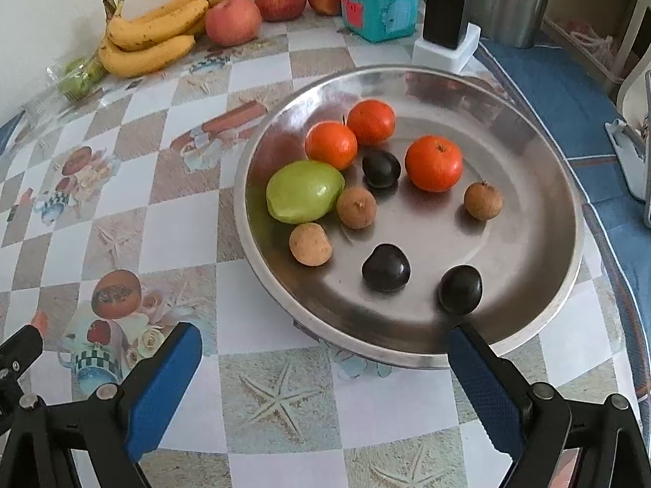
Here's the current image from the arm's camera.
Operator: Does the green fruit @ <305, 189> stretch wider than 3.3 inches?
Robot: no
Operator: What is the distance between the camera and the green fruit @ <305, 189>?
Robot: ~7.1 inches
